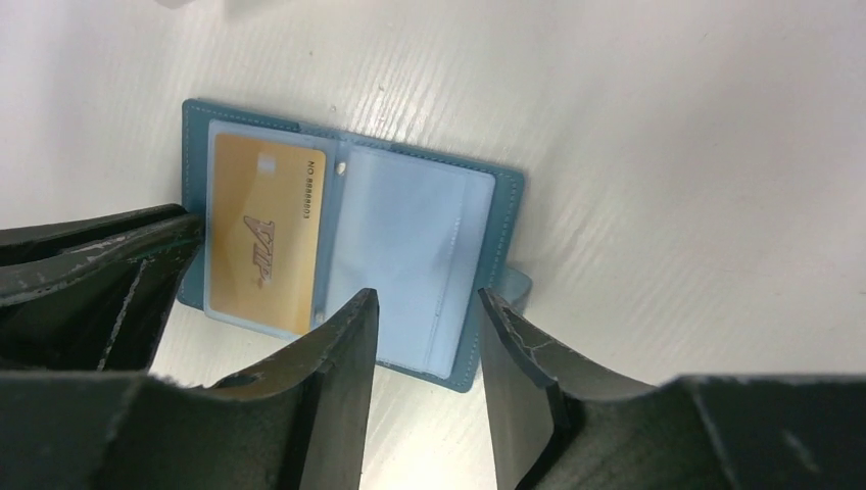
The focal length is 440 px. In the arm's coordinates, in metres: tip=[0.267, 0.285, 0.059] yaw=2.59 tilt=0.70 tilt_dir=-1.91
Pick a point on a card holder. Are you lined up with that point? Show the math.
Card holder: at (419, 206)
Going straight down, the gripper lands at: (444, 265)
Gap right in the image ≈ -0.011 m
Gap up in the image ≈ 0.025 m
Image right, in the arm's axes = (cos(yaw), sin(yaw)) = (cos(2.59), sin(2.59)) = (-0.852, 0.524)
Image up, in the arm's axes = (-sin(yaw), cos(yaw)) = (-0.524, -0.852)
Move = gap right × image right + gap up × image up = -0.011 × (-0.852, 0.524) + 0.025 × (-0.524, -0.852) = (-0.004, -0.027) m
New position = tip + move = (0.267, 0.285) + (-0.004, -0.027) = (0.263, 0.258) m
Length of the move = √((-0.004)² + (-0.027)²) = 0.027 m
Lined up (within 0.02 m)? 0.027 ≥ 0.02, so no
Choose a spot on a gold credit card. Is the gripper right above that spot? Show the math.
Gold credit card: at (269, 174)
Going straight down, the gripper lands at: (444, 265)
Gap right in the image ≈ -0.077 m
Gap up in the image ≈ 0.039 m
Image right, in the arm's axes = (cos(yaw), sin(yaw)) = (cos(2.59), sin(2.59)) = (-0.852, 0.524)
Image up, in the arm's axes = (-sin(yaw), cos(yaw)) = (-0.524, -0.852)
Move = gap right × image right + gap up × image up = -0.077 × (-0.852, 0.524) + 0.039 × (-0.524, -0.852) = (0.045, -0.074) m
New position = tip + move = (0.267, 0.285) + (0.045, -0.074) = (0.312, 0.211) m
Length of the move = √(0.045² + (-0.074)²) = 0.087 m
Lined up (within 0.02 m)? 0.087 ≥ 0.02, so no
